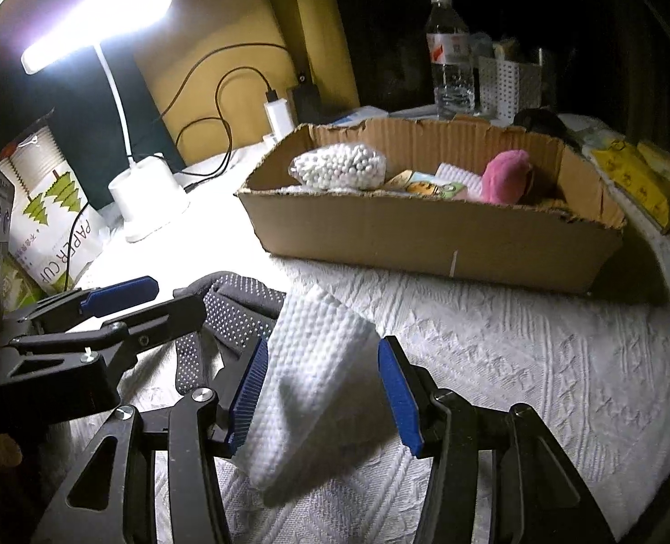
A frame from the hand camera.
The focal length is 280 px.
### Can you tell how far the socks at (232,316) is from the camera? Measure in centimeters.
It's 15.4 centimeters away.

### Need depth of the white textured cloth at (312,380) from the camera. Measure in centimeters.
The camera is 11.6 centimeters from the white textured cloth at (312,380).

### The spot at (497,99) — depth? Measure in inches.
It's about 13.9 inches away.

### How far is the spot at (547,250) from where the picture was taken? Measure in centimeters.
Its depth is about 12.5 centimeters.

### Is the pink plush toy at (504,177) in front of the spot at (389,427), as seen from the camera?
no

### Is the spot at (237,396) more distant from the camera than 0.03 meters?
yes

